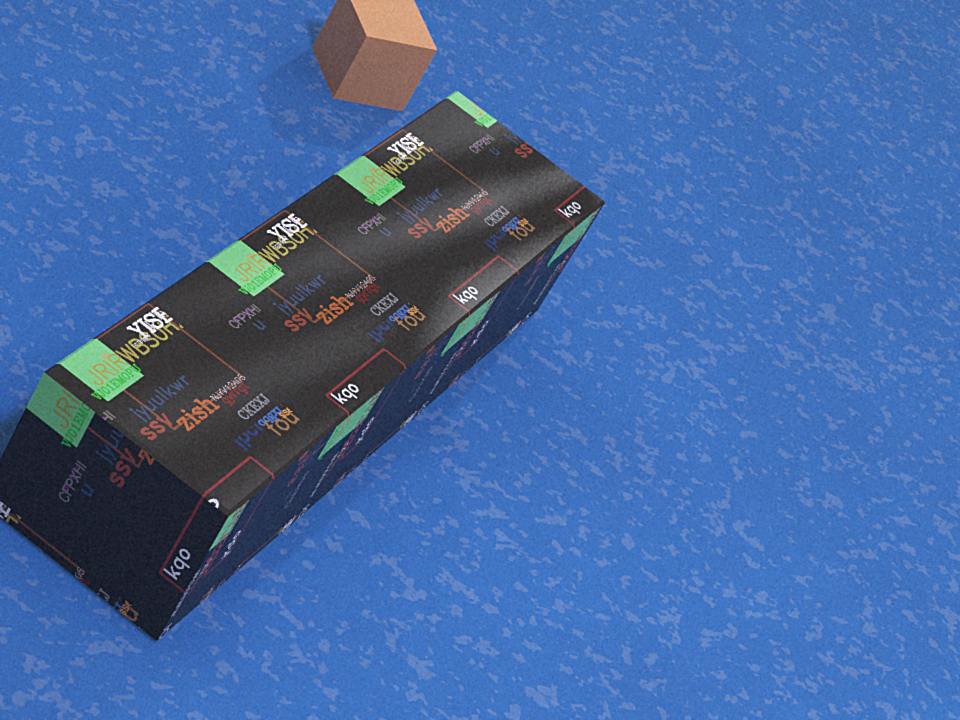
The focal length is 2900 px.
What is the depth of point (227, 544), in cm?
62.0
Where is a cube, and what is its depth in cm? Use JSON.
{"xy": [374, 51], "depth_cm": 80.8}
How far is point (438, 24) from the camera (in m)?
0.87
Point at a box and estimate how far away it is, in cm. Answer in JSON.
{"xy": [286, 361], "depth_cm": 64.7}
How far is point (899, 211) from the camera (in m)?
0.92
